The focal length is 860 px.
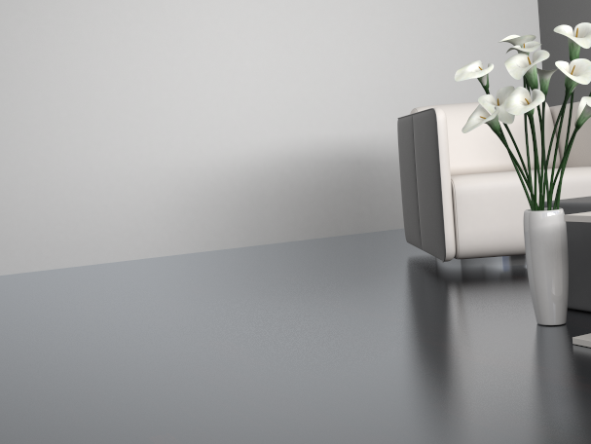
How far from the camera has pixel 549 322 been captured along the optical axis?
2.35 metres

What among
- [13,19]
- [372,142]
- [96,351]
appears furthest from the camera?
[372,142]

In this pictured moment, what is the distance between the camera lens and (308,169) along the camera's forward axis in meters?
5.20

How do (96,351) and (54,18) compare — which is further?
(54,18)

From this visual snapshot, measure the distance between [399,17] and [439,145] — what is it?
236 cm

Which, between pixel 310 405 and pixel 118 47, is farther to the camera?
pixel 118 47

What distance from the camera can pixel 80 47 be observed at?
4.54m

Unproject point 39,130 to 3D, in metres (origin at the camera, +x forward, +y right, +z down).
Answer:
(4.46, -1.35, -0.48)

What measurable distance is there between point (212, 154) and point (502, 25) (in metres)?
2.34

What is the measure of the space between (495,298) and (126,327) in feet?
3.90

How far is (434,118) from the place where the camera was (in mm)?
3359

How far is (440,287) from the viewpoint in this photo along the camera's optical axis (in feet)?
10.2

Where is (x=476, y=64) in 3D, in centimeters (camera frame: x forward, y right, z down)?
(227, 48, -42)

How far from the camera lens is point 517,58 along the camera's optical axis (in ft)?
7.29

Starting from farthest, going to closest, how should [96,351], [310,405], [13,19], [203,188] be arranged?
1. [203,188]
2. [13,19]
3. [96,351]
4. [310,405]

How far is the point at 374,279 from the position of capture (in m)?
3.40

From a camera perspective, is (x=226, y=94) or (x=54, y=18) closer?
(x=54, y=18)

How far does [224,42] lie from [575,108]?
2.09 m

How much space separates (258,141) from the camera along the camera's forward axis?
199 inches

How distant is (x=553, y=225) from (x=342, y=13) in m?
3.27

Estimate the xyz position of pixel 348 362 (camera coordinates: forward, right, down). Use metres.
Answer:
(2.09, 0.13, 0.34)

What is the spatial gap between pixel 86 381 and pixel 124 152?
2742 millimetres

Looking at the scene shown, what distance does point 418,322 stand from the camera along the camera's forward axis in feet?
8.23
